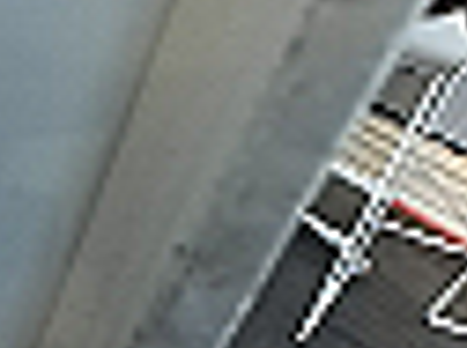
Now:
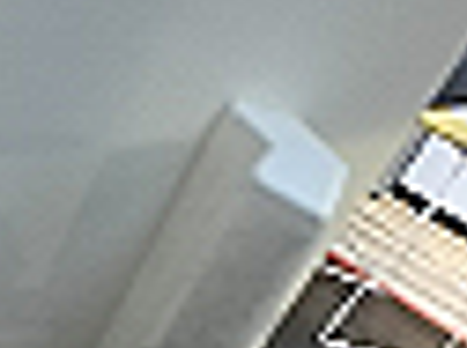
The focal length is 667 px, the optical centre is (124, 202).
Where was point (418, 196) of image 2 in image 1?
out of view
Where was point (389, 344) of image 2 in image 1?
out of view
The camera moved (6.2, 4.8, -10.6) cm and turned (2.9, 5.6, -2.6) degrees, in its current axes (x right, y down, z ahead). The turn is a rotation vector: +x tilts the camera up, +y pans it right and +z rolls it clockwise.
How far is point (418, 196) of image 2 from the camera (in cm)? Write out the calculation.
In image 1: out of view, so can't triangulate
Estimated depth ≈ 388.0 cm
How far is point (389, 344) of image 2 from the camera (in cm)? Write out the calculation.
In image 1: out of view, so can't triangulate
Estimated depth ≈ 241.2 cm
